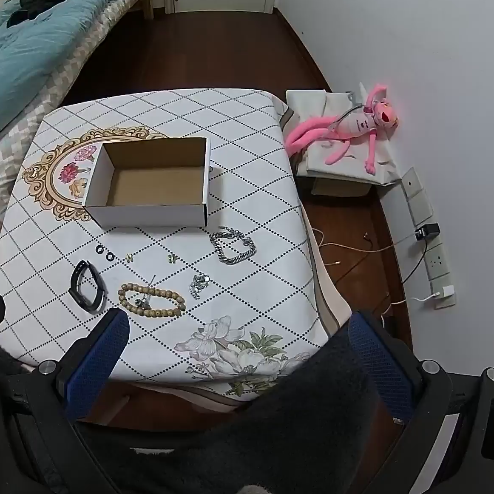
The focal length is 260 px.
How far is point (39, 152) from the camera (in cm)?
43.3
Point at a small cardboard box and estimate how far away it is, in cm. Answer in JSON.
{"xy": [143, 183], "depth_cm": 41.7}
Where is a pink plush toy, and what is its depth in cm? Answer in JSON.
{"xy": [376, 116], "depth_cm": 70.1}
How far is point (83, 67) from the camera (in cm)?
120.9
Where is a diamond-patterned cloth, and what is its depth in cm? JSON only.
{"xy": [254, 325], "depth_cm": 34.9}
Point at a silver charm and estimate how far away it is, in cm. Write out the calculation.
Pixel: (216, 237)
Endpoints: (224, 226), (241, 261)
Span in pixels = sqrt((241 - 224)**2 + (261 - 226)**2) = 39 px
Real span ~ 6.0 cm
Depth = focal length * real span / span in pixels = 260 * 6.0 / 39 = 40.0 cm
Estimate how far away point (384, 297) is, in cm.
82.5
